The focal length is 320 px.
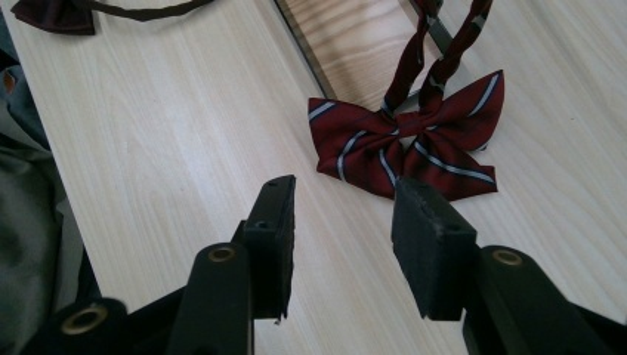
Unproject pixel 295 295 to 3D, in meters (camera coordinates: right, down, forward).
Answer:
(-0.014, 0.090, 0.246)

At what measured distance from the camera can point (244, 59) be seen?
10.68 inches

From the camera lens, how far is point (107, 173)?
10.64 inches

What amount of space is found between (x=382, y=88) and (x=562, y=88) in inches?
5.48

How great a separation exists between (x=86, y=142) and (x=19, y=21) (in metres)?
0.138

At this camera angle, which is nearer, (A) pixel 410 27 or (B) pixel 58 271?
(A) pixel 410 27

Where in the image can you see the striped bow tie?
(405, 139)

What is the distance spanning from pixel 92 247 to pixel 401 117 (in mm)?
265

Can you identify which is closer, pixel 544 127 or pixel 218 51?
pixel 544 127

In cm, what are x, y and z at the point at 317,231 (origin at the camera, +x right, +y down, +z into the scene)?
(0.3, 4.2, 25.0)

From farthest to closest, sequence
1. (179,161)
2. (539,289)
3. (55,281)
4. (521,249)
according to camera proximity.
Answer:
(55,281), (179,161), (521,249), (539,289)

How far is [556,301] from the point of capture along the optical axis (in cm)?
5.5

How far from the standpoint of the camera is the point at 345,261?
246mm

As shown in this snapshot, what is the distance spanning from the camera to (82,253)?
0.321 meters

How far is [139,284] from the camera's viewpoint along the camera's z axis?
0.841 feet

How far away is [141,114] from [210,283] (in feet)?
0.851

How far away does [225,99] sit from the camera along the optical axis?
0.269 m

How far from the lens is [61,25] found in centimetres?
27.5
